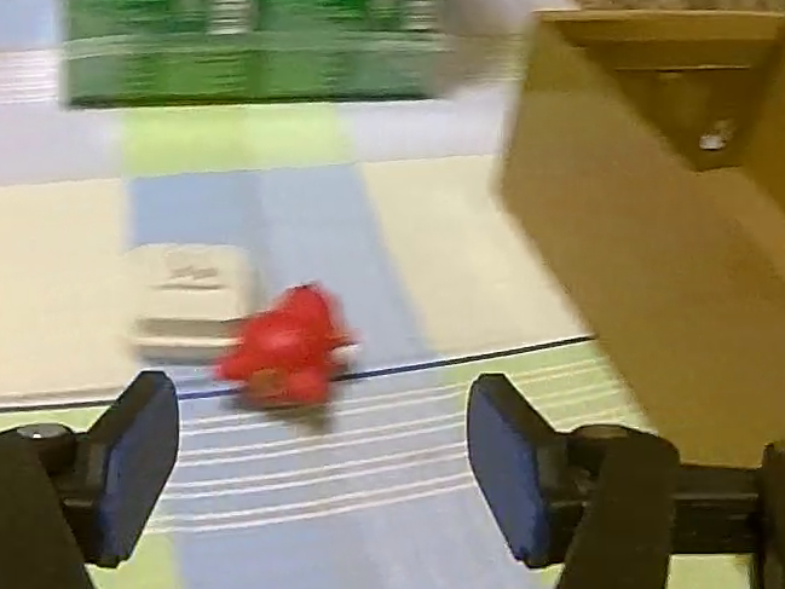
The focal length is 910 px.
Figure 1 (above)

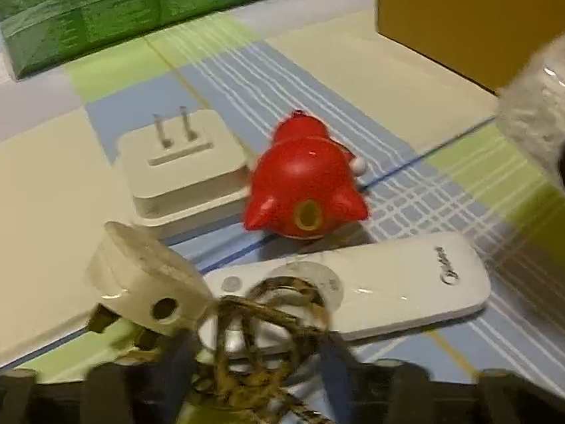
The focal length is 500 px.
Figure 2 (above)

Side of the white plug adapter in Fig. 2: left.
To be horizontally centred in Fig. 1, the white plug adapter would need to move right.
